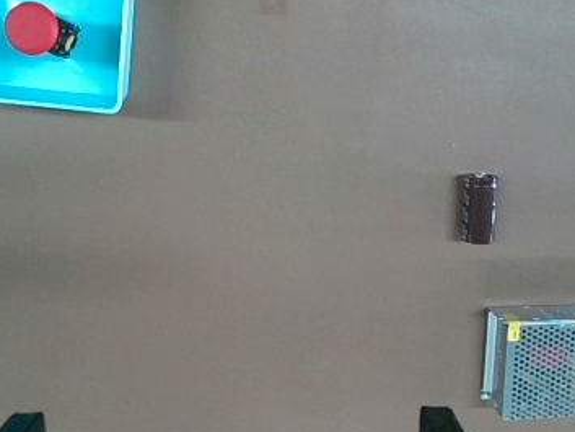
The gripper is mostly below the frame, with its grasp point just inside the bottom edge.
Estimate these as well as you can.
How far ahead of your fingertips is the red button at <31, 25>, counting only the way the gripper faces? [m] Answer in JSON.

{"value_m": 0.293}

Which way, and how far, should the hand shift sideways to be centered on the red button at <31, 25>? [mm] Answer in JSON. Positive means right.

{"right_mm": -163}

